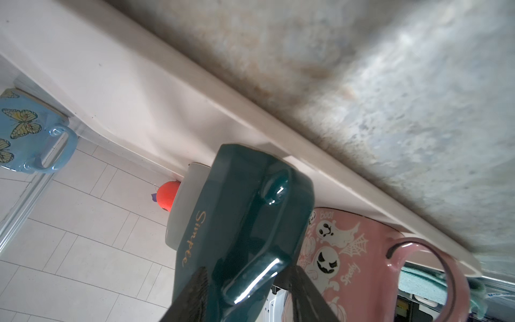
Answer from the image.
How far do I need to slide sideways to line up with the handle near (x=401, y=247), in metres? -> right by 0.123
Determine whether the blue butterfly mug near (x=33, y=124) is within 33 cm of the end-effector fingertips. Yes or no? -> no
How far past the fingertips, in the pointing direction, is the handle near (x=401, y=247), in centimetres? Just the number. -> 4.0
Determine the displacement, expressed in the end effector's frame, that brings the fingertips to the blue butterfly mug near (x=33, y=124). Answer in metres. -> left by 0.356; up by 0.022; forward by 0.247
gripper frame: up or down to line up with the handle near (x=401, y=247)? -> down
